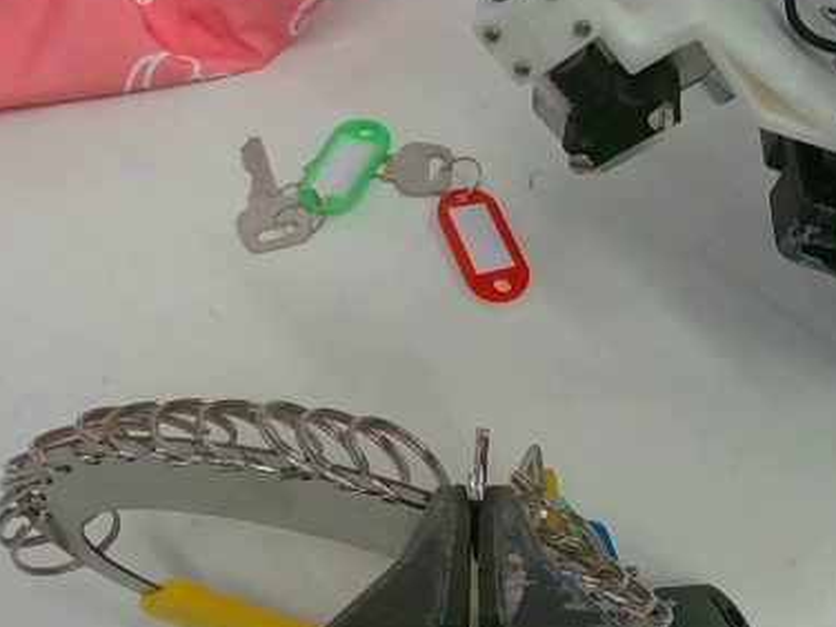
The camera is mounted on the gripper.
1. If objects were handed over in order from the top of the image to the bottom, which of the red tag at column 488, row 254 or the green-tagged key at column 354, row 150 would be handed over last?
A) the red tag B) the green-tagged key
A
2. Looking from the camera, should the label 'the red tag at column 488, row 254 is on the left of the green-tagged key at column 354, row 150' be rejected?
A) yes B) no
A
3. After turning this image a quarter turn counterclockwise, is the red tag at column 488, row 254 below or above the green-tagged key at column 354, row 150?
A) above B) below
A
